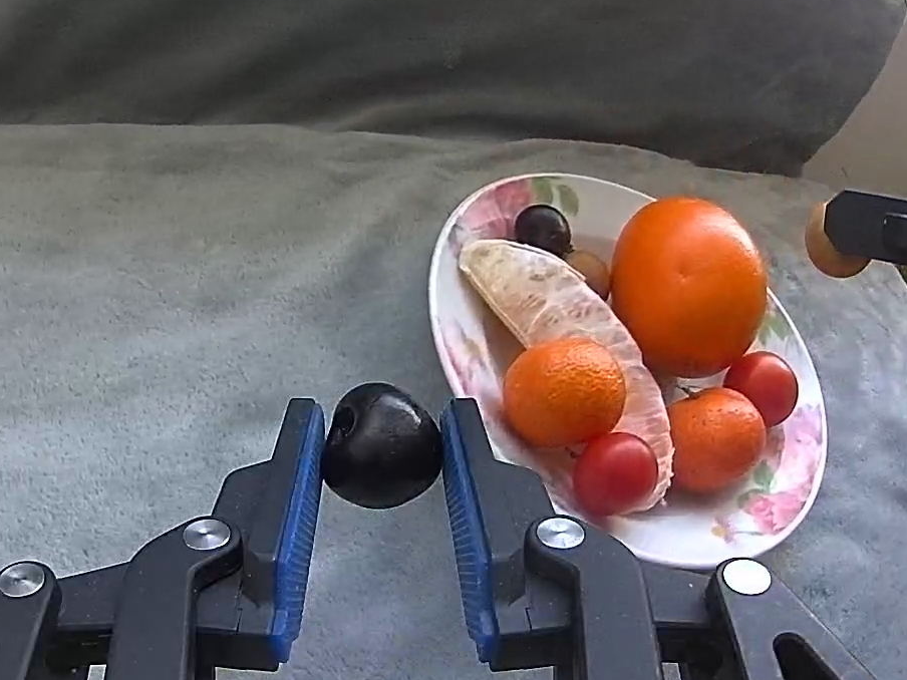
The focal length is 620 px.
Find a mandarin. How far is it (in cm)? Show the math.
Position in the image: (563, 391)
Edges: (562, 451), (568, 337)
Size in pixels = sqrt((568 - 562)**2 + (451 - 337)**2) = 114 px
Real size ~ 3.3 cm
Depth = focal length * real size / size in pixels = 620 * 3.3 / 114 = 17.9 cm
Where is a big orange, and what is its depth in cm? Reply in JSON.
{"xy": [688, 283], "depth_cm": 20.2}
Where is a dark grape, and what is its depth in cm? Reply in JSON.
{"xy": [542, 226], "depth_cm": 23.5}
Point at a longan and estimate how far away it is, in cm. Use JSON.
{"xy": [822, 245], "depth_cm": 15.3}
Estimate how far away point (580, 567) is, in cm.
7.1
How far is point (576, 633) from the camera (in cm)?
6.0
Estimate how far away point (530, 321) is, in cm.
20.9
